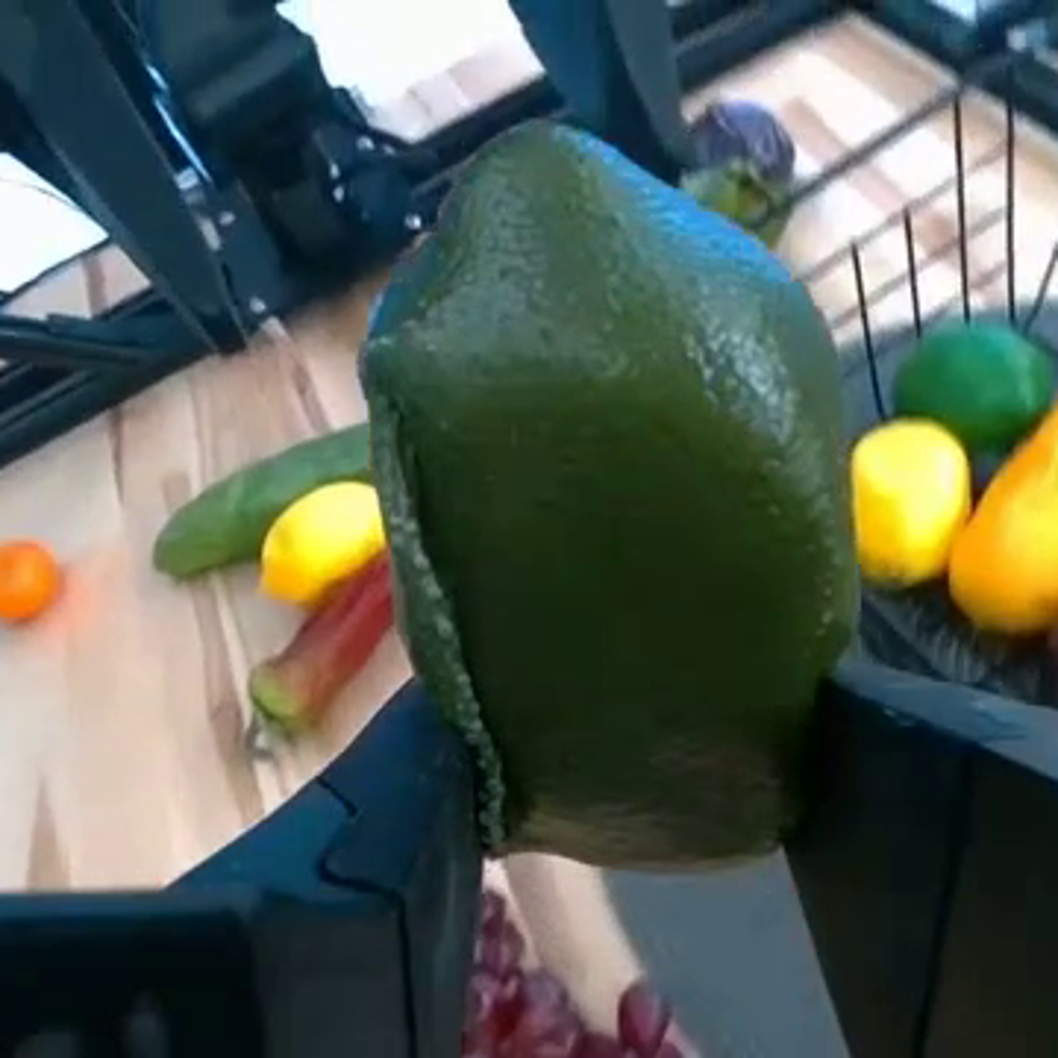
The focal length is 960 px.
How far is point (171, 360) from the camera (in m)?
0.590
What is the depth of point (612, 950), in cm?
33.7
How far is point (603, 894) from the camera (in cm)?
34.8
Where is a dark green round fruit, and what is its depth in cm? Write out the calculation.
Location: (595, 504)
Edges: (386, 517), (848, 467)
Apparent span = sqrt((848 - 386)**2 + (517 - 467)**2) = 465 px
Real span ~ 3.9 cm
Distance = focal length * real span / apparent span = 960 * 3.9 / 465 = 8.1 cm
